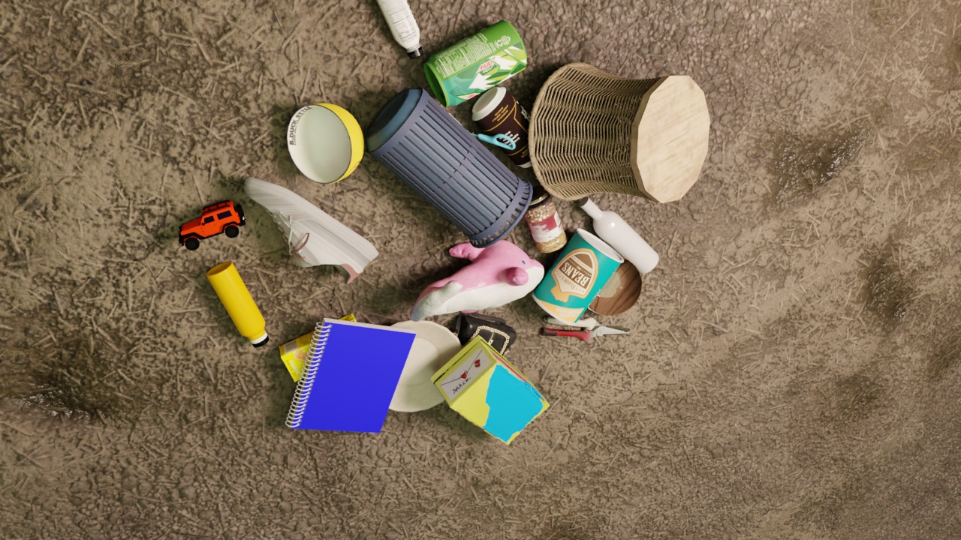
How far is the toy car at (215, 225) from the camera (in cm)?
103.2
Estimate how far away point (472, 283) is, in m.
1.108
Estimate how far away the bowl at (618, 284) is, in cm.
130.3
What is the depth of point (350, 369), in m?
1.159
